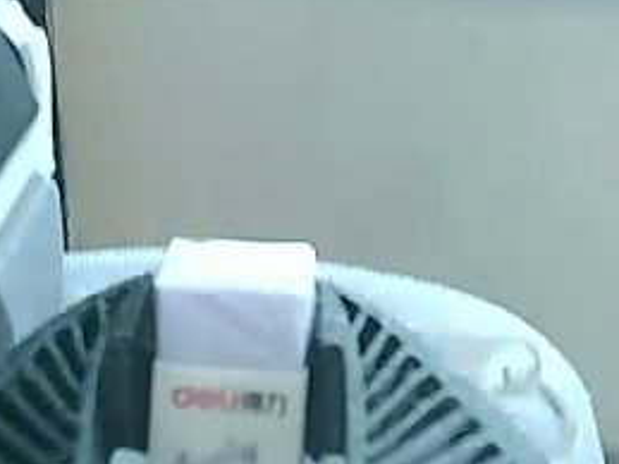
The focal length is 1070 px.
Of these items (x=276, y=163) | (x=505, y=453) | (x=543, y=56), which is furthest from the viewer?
(x=276, y=163)

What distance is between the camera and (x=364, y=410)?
0.359 feet

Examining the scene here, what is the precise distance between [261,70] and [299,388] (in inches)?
19.22

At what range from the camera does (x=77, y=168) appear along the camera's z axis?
2.455 feet

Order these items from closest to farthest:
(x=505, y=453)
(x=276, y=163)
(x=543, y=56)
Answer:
(x=505, y=453)
(x=543, y=56)
(x=276, y=163)

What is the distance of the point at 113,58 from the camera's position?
0.687 metres

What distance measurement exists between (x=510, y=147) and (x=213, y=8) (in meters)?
0.199

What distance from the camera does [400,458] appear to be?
0.101 meters

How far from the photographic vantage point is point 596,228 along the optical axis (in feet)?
1.618

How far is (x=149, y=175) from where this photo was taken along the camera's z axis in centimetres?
69.8

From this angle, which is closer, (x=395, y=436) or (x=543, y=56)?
(x=395, y=436)

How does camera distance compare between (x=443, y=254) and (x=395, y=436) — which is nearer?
(x=395, y=436)

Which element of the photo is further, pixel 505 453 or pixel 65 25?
pixel 65 25

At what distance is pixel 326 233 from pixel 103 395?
492 millimetres

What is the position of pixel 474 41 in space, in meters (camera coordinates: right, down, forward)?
(0.077, -0.089, 0.499)

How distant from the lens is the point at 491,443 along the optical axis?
103 millimetres

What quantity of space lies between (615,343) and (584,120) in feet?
0.343

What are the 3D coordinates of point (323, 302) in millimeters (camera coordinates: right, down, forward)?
(2, 8, 128)

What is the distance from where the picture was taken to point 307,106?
23.13 inches

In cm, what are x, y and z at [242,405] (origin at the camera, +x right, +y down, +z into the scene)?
(-0.8, 1.9, 12.5)

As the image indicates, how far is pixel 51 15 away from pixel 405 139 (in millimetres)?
287

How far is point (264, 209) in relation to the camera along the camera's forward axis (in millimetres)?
636

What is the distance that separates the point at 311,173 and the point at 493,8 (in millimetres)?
159
